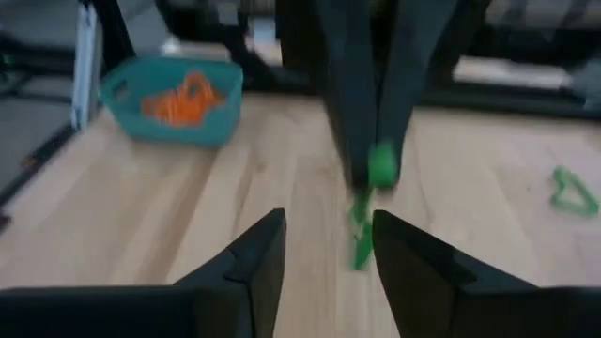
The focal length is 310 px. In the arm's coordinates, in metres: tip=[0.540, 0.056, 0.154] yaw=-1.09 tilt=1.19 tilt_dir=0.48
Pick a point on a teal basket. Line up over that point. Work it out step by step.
Teal basket: pixel (145, 76)
Where the gripper would land: (332, 222)
Offset right in the picture ~ -0.219 m
Offset up in the picture ~ 0.311 m
Picture right, in the arm's axes = (cos(yaw), sin(yaw)) = (cos(-1.09), sin(-1.09)) = (0.462, -0.887)
Picture up, in the arm's axes = (-sin(yaw), cos(yaw)) = (0.887, 0.462)
Move = offset right * picture right + offset up * picture up = -0.219 * (0.462, -0.887) + 0.311 * (0.887, 0.462) = (0.175, 0.338) m
New position = tip + move = (0.540, 0.056) + (0.175, 0.338) = (0.715, 0.394) m
Length of the move = sqrt(0.175**2 + 0.338**2) = 0.381 m
Lined up to begin with (within 0.02 m)? 0.381 >= 0.02, so no
